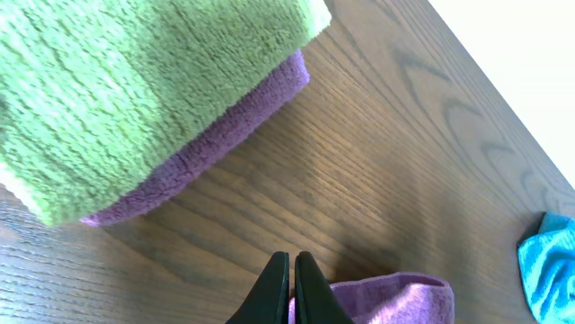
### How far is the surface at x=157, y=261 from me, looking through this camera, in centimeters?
~16.1 centimeters

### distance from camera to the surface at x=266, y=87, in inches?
~6.3 inches

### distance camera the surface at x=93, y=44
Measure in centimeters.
~9.1 centimeters

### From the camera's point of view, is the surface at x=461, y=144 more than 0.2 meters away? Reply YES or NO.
YES

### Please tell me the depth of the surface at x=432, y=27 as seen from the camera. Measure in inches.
~13.3 inches

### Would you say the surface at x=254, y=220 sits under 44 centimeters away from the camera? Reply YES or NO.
YES

